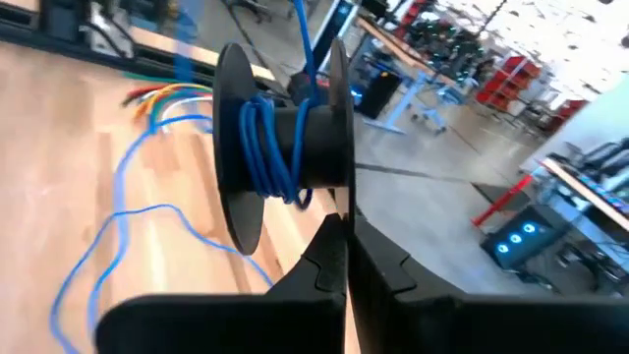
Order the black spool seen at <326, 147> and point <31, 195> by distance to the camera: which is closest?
the black spool seen at <326, 147>
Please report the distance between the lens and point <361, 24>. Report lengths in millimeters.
about 3259 mm
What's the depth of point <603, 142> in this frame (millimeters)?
about 4464 mm
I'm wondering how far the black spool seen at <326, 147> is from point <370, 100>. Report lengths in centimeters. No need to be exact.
about 349 cm
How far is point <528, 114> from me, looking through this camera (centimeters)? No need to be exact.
about 524 cm
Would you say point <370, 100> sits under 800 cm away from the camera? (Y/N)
Y
